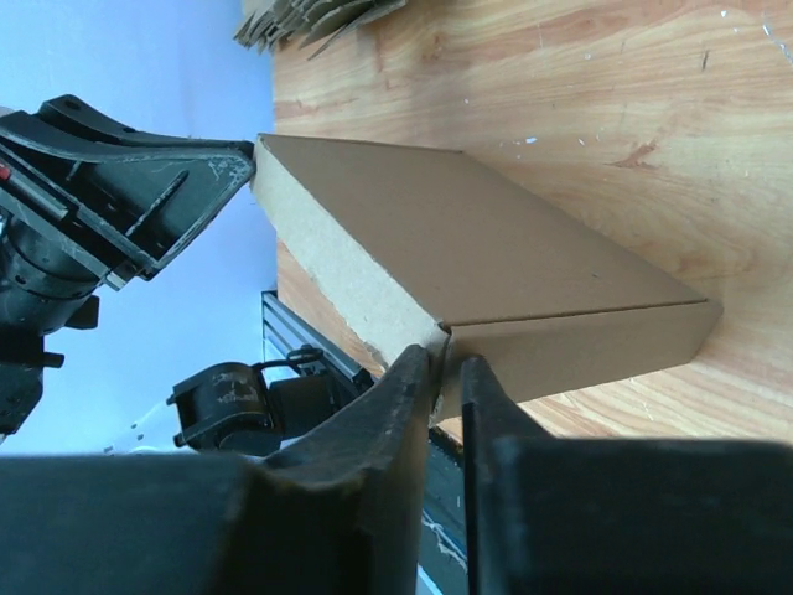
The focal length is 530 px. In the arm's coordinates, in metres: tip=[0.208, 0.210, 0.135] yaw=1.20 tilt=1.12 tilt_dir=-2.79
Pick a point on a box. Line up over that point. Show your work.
Box: pixel (452, 265)
Spot straight below the gripper: (699, 313)
Gap right in the picture ≈ -0.022 m
Gap up in the picture ≈ 0.024 m
Picture right, in the arm's axes = (cos(yaw), sin(yaw)) = (cos(1.20), sin(1.20)) = (0.362, 0.932)
Picture up, in the arm's axes = (-sin(yaw), cos(yaw)) = (-0.932, 0.362)
Move = gap right * picture right + gap up * picture up = -0.022 * (0.362, 0.932) + 0.024 * (-0.932, 0.362) = (-0.030, -0.012) m
Target = tip + move = (0.208, 0.210) + (-0.030, -0.012) = (0.178, 0.198) m
Distance to move = sqrt((-0.030)^2 + (-0.012)^2) = 0.032 m
Lined up before the move (within 0.02 m)? 0.032 >= 0.02, so no
